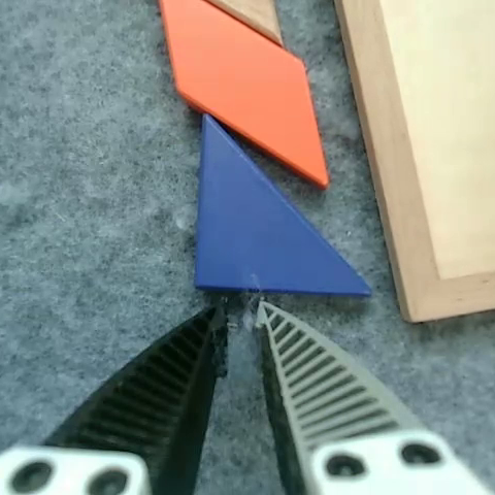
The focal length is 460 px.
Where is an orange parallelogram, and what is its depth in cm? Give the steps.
Pixel: (246, 84)
Edge pixels: (224, 122), (275, 42)
Size in pixels = √((275 − 224)² + (122 − 42)²) = 95 px
Actual size ≈ 2.5 cm
Depth = focal length × actual size ÷ size in pixels = 460 × 2.5 ÷ 95 = 12.1 cm
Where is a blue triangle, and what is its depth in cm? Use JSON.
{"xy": [254, 232], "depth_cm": 12.3}
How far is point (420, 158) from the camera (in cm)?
12.8
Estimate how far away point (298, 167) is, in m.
0.124
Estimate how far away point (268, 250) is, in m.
0.123
